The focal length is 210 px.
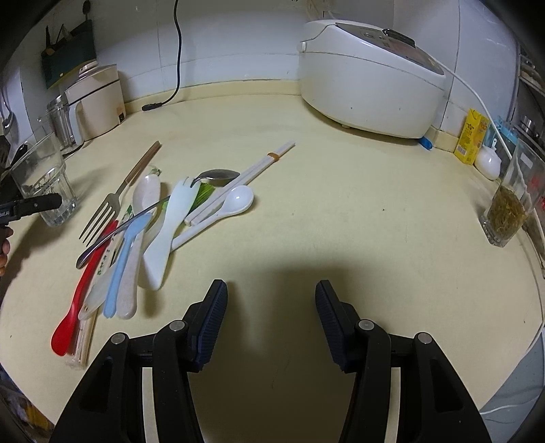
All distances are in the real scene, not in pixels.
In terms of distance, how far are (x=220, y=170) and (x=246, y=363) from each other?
17.3 centimetres

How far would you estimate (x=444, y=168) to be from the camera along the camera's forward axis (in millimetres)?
264

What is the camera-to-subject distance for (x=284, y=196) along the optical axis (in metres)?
0.193

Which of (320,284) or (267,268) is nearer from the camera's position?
(320,284)

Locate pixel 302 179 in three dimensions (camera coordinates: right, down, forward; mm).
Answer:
(34, -56, 212)

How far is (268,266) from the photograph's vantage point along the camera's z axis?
14.3cm

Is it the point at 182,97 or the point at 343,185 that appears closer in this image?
the point at 343,185

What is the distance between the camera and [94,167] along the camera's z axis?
0.261 m

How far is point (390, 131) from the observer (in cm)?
27.2

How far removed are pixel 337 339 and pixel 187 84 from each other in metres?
0.658

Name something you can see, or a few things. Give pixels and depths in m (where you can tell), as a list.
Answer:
- tea glass (508, 215)
- metal fork (109, 208): 0.180 m
- beige kettle (99, 95)
- cream counter (341, 211): 0.180 m
- yellow carton (473, 136)
- white rice cooker (368, 75): 0.204 m

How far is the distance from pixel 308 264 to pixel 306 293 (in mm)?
23

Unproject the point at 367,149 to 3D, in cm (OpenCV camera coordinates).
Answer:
(14.5, -12.3, 27.0)

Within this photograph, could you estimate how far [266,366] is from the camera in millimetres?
99

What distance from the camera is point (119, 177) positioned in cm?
22.8

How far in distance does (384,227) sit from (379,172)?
0.098m

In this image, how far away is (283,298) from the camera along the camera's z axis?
127 mm
